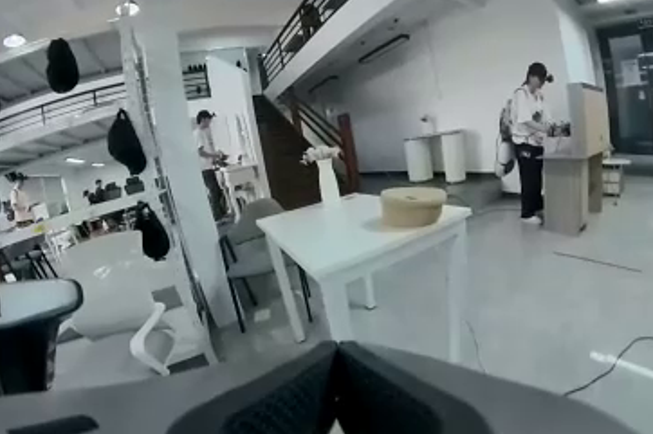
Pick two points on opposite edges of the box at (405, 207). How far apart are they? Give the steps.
Actual size ≈ 18.9 cm
Opposite edges: (381, 207), (442, 207)
Apparent size = 442 − 381 = 61 px
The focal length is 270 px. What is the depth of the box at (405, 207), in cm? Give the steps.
Distance = focal length × actual size ÷ apparent size = 270 × 18.9 ÷ 61 = 83.7 cm
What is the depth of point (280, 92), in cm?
611.2
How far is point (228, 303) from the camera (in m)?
1.734
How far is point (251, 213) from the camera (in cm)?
185.7
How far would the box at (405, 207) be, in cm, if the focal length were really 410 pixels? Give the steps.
Distance = focal length × actual size ÷ apparent size = 410 × 18.9 ÷ 61 = 127.0 cm
